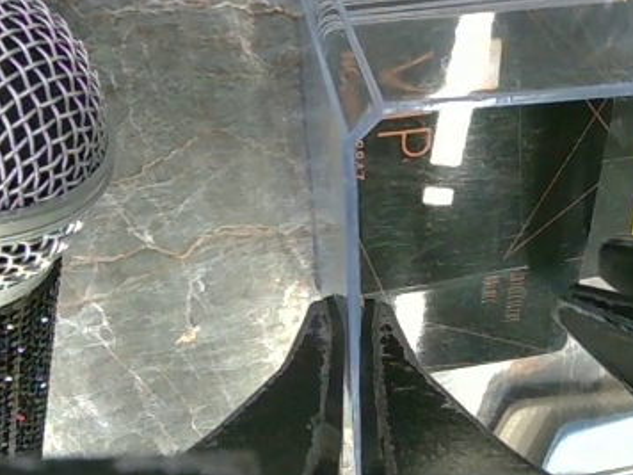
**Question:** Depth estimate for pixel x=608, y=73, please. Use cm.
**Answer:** Approximately 12.4 cm.

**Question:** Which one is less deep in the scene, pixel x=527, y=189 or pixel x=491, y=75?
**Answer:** Pixel x=491, y=75.

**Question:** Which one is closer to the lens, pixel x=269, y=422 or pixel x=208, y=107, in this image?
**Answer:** Pixel x=269, y=422.

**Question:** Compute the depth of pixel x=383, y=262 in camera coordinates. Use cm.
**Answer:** Approximately 15.3 cm.

